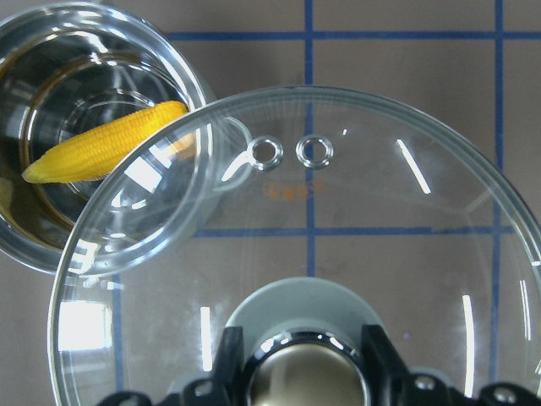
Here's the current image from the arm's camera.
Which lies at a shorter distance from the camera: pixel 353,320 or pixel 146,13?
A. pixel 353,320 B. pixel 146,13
A.
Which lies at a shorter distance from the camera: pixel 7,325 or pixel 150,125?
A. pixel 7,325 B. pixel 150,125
B.
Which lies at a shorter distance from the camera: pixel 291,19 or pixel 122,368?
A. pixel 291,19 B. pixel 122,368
B.
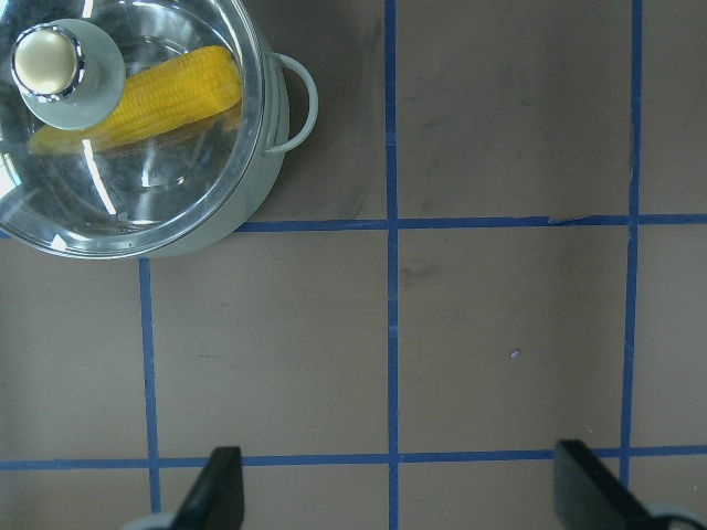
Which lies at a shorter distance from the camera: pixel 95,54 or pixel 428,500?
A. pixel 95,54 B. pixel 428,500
A.
